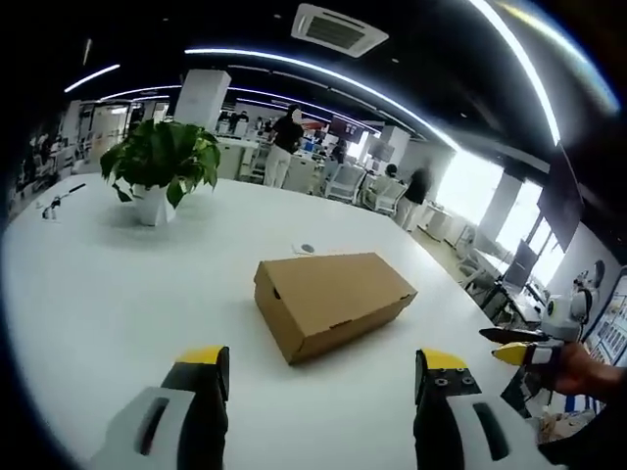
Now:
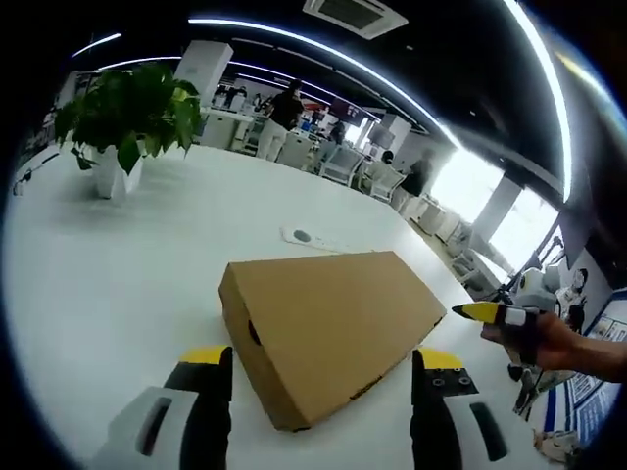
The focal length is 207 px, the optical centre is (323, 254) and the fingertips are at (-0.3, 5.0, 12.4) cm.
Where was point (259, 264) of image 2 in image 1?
[282, 261]
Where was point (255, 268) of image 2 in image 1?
[279, 264]
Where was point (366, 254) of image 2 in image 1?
[354, 255]
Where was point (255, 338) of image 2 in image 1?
[277, 296]
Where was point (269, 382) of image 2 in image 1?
[286, 324]
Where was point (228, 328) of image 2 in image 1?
[258, 304]
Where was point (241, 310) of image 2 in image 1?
[268, 285]
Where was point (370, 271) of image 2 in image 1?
[354, 264]
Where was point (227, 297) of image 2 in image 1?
[260, 281]
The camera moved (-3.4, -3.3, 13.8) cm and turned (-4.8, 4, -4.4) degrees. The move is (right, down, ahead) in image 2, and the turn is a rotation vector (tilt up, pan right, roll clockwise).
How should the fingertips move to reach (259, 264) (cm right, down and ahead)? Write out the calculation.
Match in image 1: (282, 261)
Lens distortion: small
Without the rotation = (282, 261) rotated by (4.8, -4, 4.4) degrees = (267, 240)
Disparity in y = 240 − 264 = -24 px
Pixels from centre = 240 − 254 = -14 px
Depth = (focal length × move down − pixels from centre × move ahead) / disparity = (207 × (-3.3) − (-14) × 13.8) / (-24) = (-683.1 − (-193.2)) / (-24) = -489.9 / (-24) = 20.4 cm
Right of the camera ≈ -6.5 cm
Down from the camera ≈ 1.0 cm
From the fingertips = (right, down, depth) − fingertips = (-6.5, 1.0, 20.4) − (-0.3, 5.0, 12.4) = (-6.2, -4.0, 8.0) cm
Between the fingers? no
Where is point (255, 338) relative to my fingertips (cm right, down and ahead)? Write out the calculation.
Match in image 1: (277, 296)
Lens distortion: too large to triangulate
Estimated depth ≈ 14.5 cm
Right of the camera ≈ -5.3 cm
Down from the camera ≈ 6.5 cm
From the fingertips = (right, down, depth) − fingertips = (-5.3, 6.5, 14.5) − (-0.3, 5.0, 12.4) = (-5.0, 1.5, 2.1) cm
Between the fingers? no
